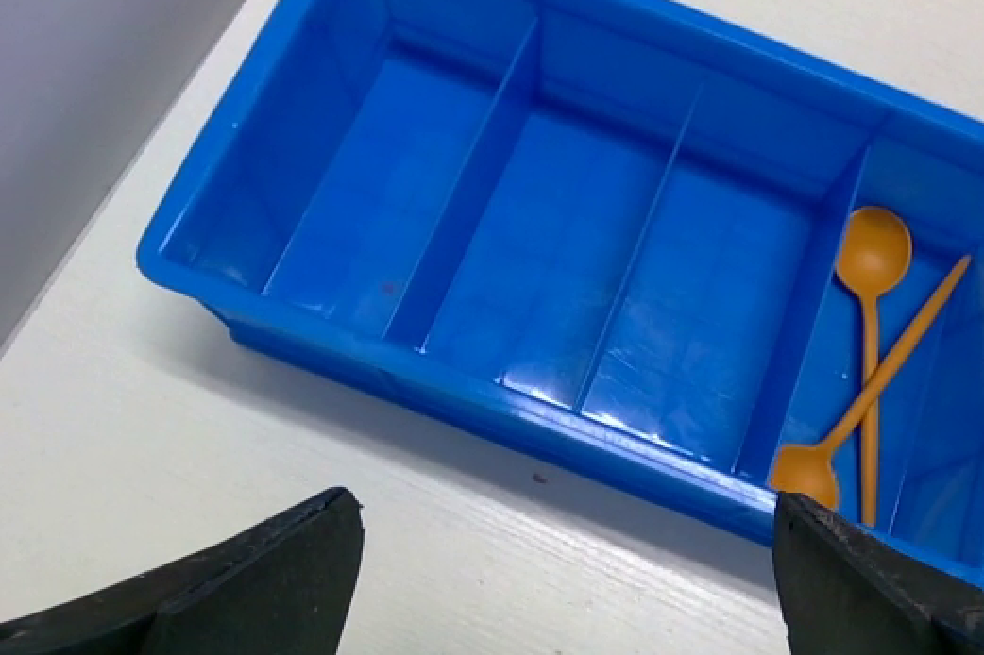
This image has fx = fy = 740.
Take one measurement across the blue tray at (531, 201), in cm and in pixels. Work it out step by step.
Actual size ~ 20.3 cm
Opposite edges: (553, 460), (721, 23)
Size in pixels = sqrt((721 - 553)**2 + (460 - 23)**2) = 468 px
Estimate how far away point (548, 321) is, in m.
0.364
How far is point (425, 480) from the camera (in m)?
0.345
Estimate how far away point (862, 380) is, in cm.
36.6
